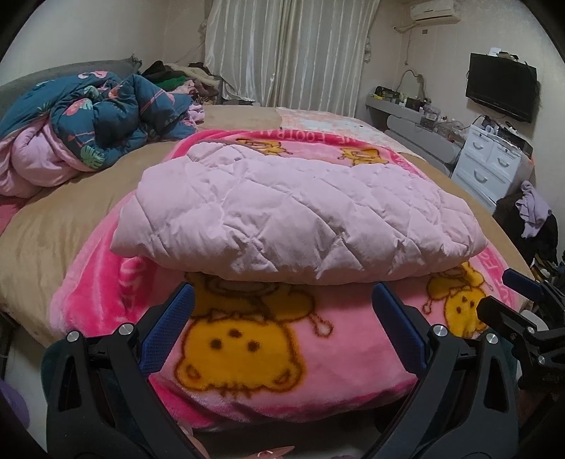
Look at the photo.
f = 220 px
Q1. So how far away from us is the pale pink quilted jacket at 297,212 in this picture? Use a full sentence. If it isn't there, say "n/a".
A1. Seen from the camera, the pale pink quilted jacket at 297,212 lies at a depth of 237 mm.

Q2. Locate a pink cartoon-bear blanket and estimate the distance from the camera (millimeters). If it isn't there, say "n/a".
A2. 247,353, 212 mm

